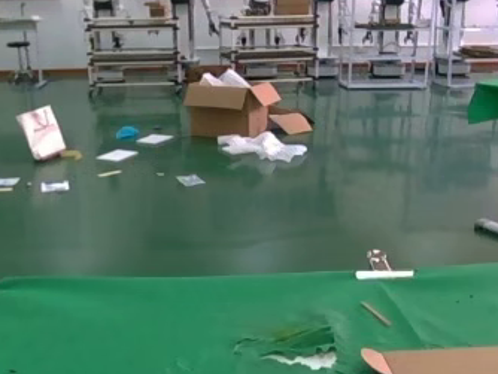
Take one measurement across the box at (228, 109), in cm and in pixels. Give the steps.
Real span ≈ 63.4 cm
Opposite edges: (188, 110), (267, 109)
Span in the image = √((267 − 188)² + (110 − 109)²) = 79 px
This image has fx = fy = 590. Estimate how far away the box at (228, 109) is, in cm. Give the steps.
Distance = focal length × real span / span in the image = 590 × 63.4 / 79 = 473.5 cm
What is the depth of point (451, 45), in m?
6.979
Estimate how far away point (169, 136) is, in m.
4.775
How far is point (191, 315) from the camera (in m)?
0.676
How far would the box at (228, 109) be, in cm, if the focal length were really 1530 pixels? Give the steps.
Distance = focal length × real span / span in the image = 1530 × 63.4 / 79 = 1227.9 cm
